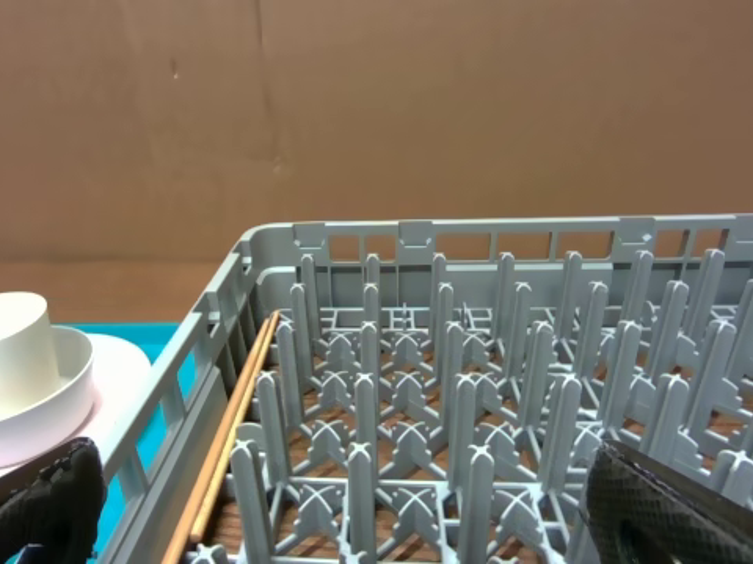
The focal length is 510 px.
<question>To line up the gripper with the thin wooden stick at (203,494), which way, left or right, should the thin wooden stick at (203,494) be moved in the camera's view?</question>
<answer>right</answer>
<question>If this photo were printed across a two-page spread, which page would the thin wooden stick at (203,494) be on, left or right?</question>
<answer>left</answer>
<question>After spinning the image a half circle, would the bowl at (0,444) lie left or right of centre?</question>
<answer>right</answer>
